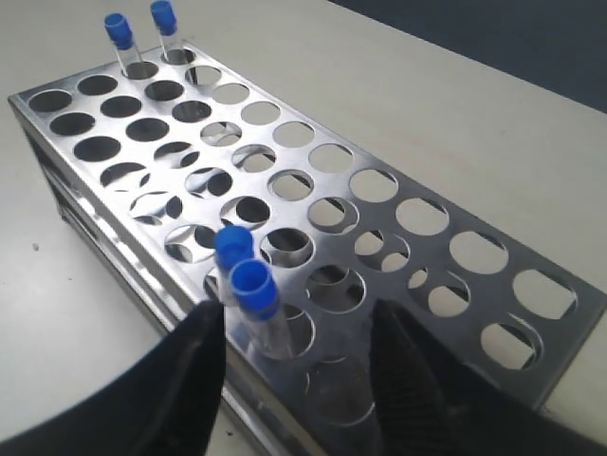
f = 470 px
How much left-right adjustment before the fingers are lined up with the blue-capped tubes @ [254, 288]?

1.2cm to the left

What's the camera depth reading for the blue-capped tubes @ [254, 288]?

around 12.8cm

